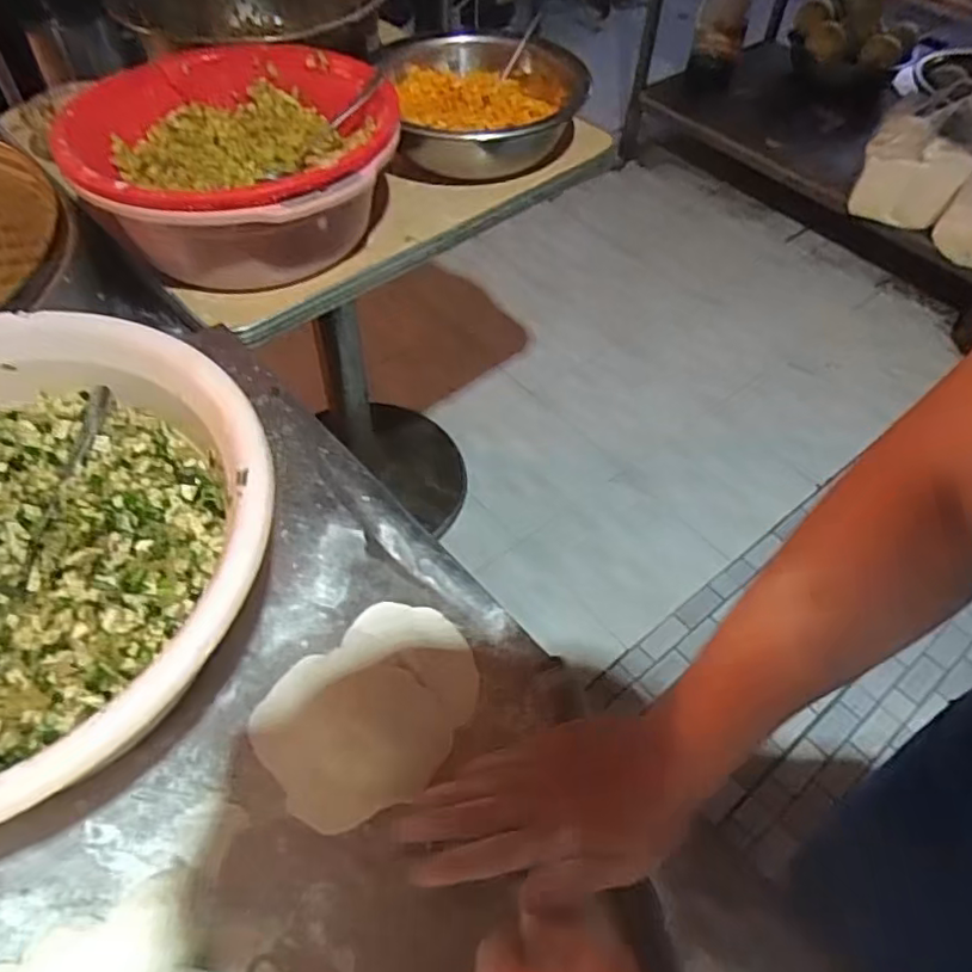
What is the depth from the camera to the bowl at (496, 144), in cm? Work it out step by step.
Edge pixels: (389, 71), (589, 71)
Physical size across the line of sight ≈ 24.8 cm
Size in the image = 589 − 389 = 200 px
Focal length ≈ 730 px
Distance from the camera = focal length × physical size ÷ size in the image = 730 × 24.8 ÷ 200 = 90.5 cm
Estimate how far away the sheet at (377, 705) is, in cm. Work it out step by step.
Edge pixels: (280, 787), (467, 640)
Physical size across the line of sight ≈ 15.1 cm
Size in the image = √((467 − 280)² + (787 − 640)²) = 238 px
Distance from the camera = focal length × physical size ÷ size in the image = 730 × 15.1 ÷ 238 = 46.3 cm
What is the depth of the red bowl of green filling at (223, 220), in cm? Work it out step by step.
Edge pixels: (49, 138), (400, 138)
Physical size across the line of sight ≈ 36.0 cm
Size in the image = 400 − 49 = 351 px
Distance from the camera = focal length × physical size ÷ size in the image = 730 × 36.0 ÷ 351 = 74.9 cm
